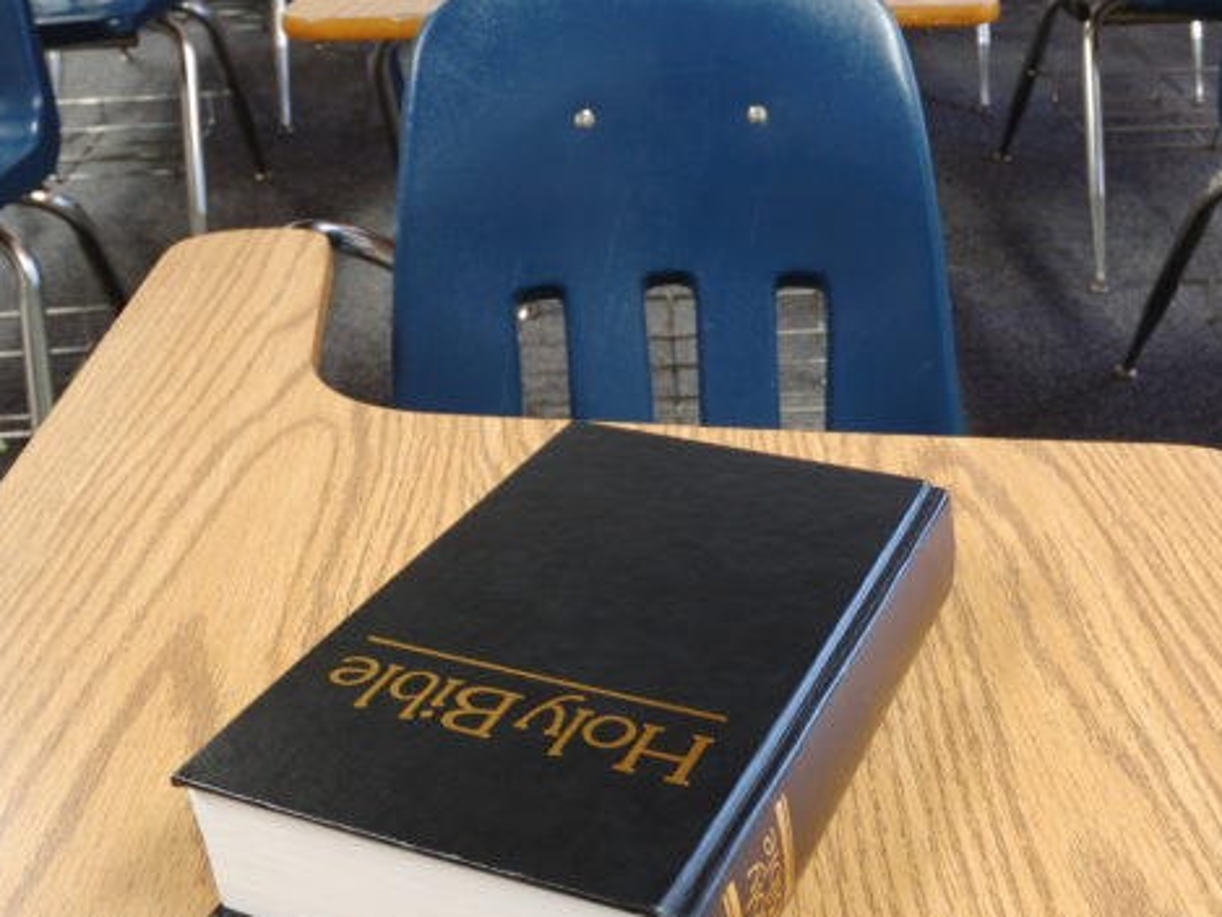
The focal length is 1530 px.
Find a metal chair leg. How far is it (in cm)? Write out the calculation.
Pixel: (1095, 139)
Endpoints: (1098, 3), (1098, 290)
Span in pixels = 290 - 3 = 287 px
Physical span: about 37.5 cm
Depth = focal length * physical span / span in pixels = 1530 * 37.5 / 287 = 199.9 cm
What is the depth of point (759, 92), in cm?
87.5
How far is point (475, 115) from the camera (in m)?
0.864
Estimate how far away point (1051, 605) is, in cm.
60.5
